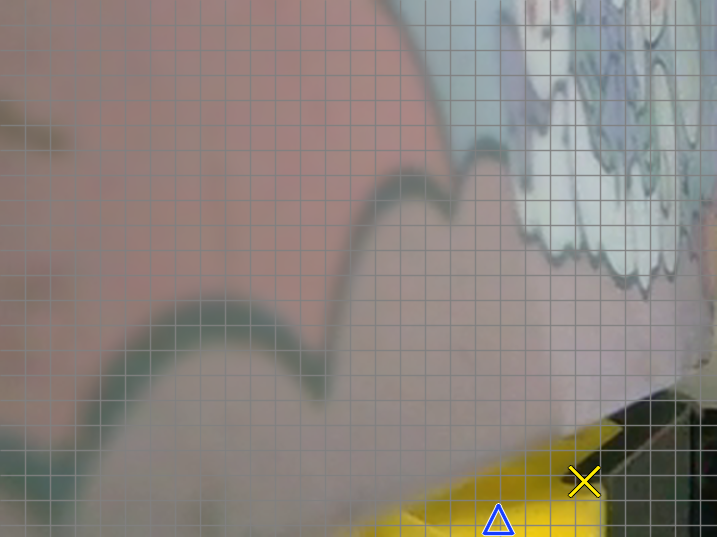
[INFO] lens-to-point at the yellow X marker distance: 0.148 metres.
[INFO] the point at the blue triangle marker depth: 0.141 metres.
